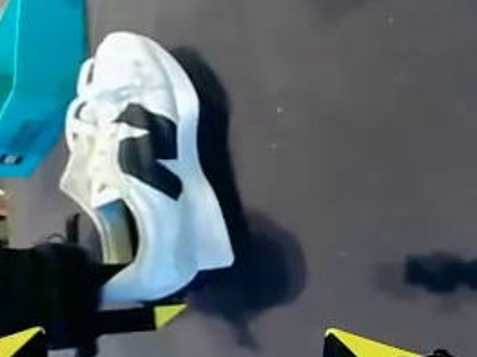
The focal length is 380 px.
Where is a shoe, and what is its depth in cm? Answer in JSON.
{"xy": [131, 124], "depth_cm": 33.9}
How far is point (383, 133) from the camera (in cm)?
26.2
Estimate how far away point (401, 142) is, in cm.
25.0
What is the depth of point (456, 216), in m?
0.22
